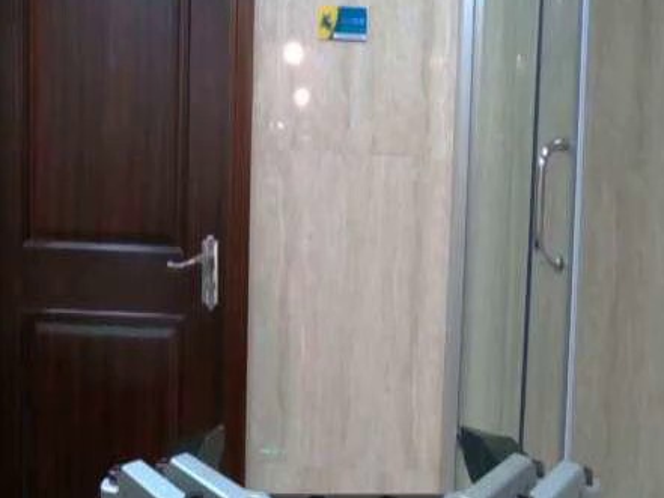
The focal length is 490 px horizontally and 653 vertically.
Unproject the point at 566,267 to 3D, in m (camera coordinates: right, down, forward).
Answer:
(0.393, 0.023, 0.824)

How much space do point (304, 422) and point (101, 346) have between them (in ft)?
1.926

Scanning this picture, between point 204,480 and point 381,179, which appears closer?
point 204,480

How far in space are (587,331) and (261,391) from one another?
0.861 m

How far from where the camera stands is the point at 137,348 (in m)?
1.322

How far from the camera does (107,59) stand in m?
1.322

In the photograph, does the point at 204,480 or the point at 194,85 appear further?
the point at 194,85

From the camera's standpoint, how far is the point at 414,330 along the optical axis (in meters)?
1.278

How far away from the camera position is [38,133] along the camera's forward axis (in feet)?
4.288

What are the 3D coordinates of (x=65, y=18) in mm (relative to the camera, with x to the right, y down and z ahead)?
(-724, -469, 1313)

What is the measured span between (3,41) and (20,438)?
817 millimetres

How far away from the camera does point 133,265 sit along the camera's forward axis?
4.341ft

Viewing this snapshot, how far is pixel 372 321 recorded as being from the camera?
1270 mm

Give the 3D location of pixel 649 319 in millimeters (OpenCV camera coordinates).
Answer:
(855, 144, 1323)

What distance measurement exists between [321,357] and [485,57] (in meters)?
0.714

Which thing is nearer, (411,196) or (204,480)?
(204,480)

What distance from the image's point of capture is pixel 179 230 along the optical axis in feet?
4.370

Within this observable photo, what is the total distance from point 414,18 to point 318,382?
75.0 cm

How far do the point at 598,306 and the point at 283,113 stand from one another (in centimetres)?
92.0

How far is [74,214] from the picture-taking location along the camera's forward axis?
4.308 feet

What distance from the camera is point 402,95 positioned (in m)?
1.279
